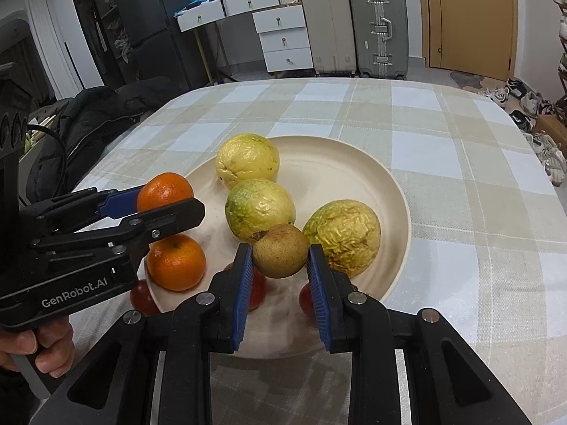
If I exchange the positions of the small brown pear-like fruit at (280, 254) and the orange at (175, 261), which way does the orange at (175, 261) travel in this photo, left or right?
right
In standard image coordinates, is the x value of the orange at (175, 261) less than half the image width?
yes
